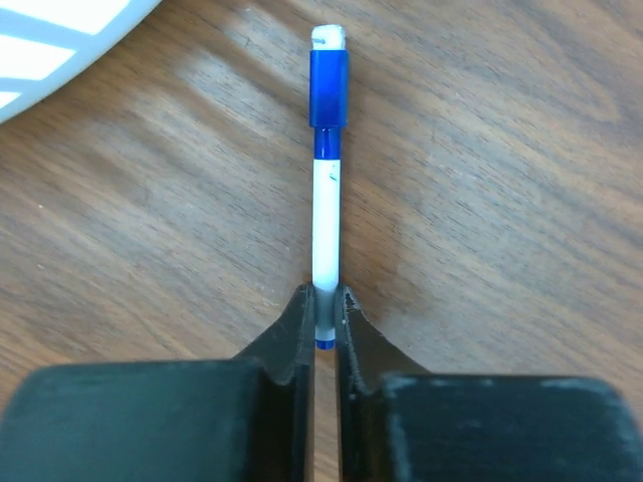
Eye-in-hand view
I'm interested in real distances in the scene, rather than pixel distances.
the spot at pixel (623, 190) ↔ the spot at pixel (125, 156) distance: 17.7 cm
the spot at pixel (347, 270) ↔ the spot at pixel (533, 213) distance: 7.0 cm
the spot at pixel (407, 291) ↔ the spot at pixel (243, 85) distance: 9.4 cm
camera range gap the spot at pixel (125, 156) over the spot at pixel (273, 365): 6.7 cm
